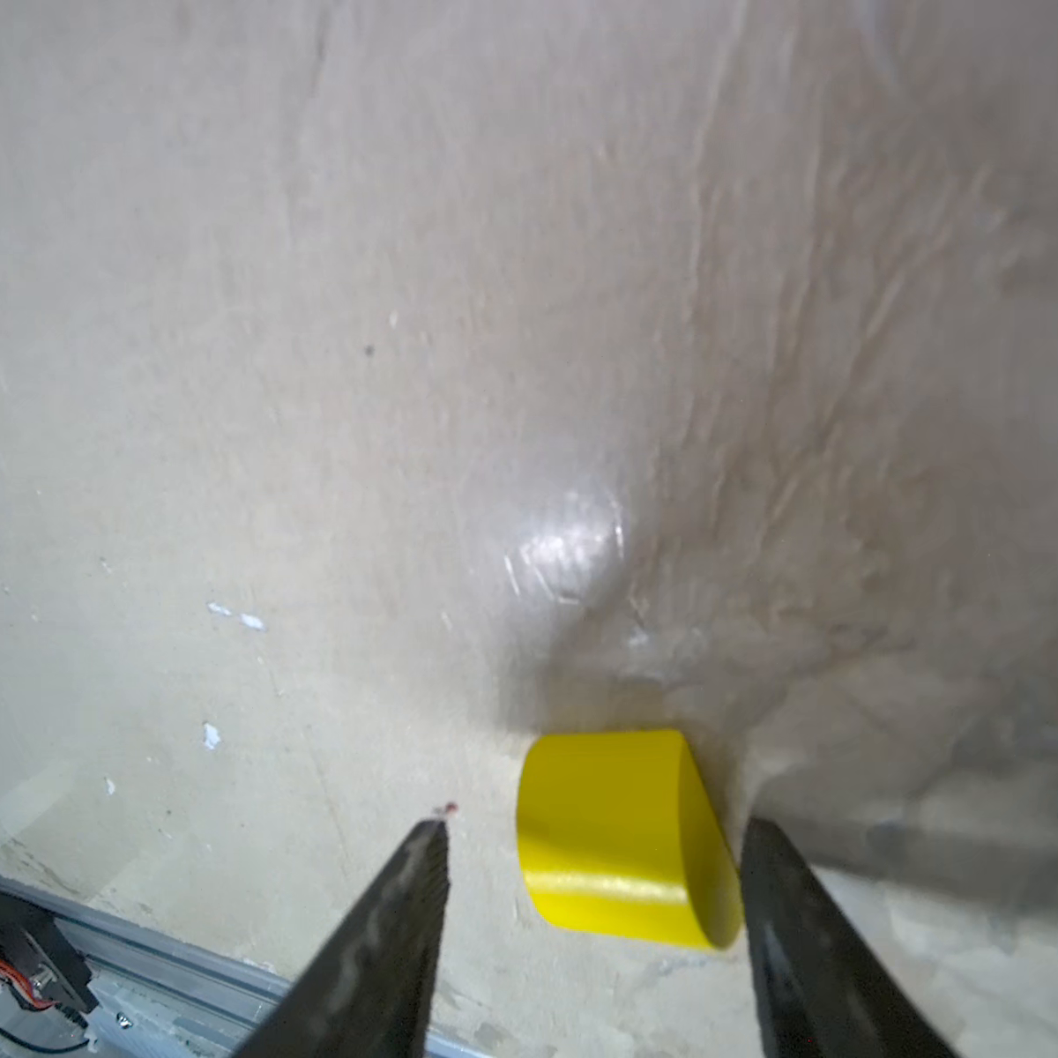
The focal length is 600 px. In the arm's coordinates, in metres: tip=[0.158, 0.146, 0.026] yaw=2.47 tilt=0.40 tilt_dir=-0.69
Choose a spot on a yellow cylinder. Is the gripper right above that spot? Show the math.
Yellow cylinder: pixel (611, 843)
Going straight down, the gripper lands at: (589, 862)
Offset right in the image ≈ 0.004 m
Offset up in the image ≈ 0.007 m
Image right, in the arm's axes = (cos(yaw), sin(yaw)) = (cos(2.47), sin(2.47)) = (-0.783, 0.622)
Image up, in the arm's axes = (-sin(yaw), cos(yaw)) = (-0.622, -0.783)
Move = offset right · image right + offset up · image up = 0.004 · (-0.783, 0.622) + 0.007 · (-0.622, -0.783) = (-0.007, -0.003) m
Goal = tip + move = (0.158, 0.146) + (-0.007, -0.003) = (0.151, 0.143) m
Length of the move = √((-0.007)² + (-0.003)²) = 0.008 m
Lined up (within 0.02 m)? 0.008 < 0.02, so yes
